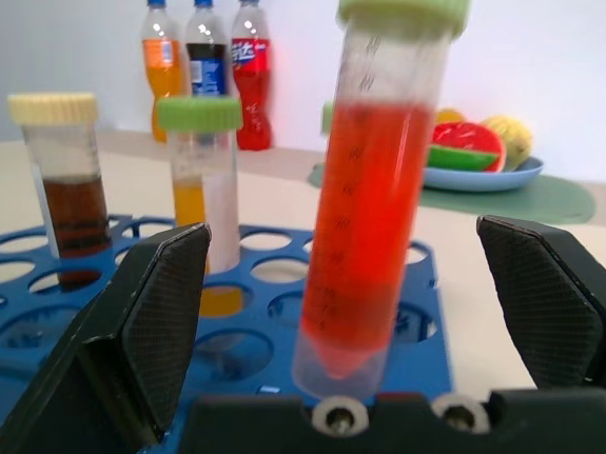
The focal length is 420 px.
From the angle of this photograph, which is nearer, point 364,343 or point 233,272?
point 364,343

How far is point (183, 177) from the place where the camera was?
17.3 cm

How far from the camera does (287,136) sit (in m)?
0.727

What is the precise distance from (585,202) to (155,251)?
49.5 centimetres

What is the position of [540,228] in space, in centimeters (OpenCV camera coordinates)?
(4.8, 0.0, 8.4)

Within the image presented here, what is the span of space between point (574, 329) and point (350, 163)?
2.52 inches

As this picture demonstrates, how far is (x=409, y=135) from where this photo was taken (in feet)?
0.350

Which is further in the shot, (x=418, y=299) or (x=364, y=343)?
(x=418, y=299)

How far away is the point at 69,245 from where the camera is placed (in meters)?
0.196

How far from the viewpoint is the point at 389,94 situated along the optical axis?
0.104 meters

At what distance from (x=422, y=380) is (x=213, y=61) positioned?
67.8 centimetres

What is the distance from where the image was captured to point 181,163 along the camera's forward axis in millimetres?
171

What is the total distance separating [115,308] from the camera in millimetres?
66

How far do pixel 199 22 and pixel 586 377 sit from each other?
749 millimetres

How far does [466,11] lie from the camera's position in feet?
0.352

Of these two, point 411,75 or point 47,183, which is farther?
point 47,183

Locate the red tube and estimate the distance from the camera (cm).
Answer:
(375, 189), 11.0 cm

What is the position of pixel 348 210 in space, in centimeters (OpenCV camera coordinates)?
(1.3, -0.4, 11.3)
